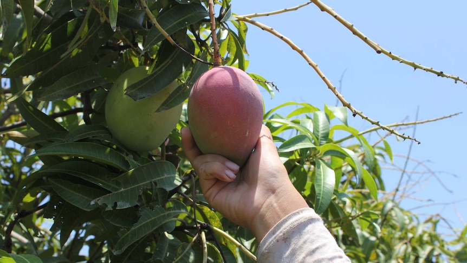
The mango located at 225,113 is roughly 9.1 cm across.
Edge to edge, the twig located at 324,77 spans 0.7 cm.
The direct distance between the mango leaf located at 86,153 and the mango located at 225,113 works out to 21.2 cm.
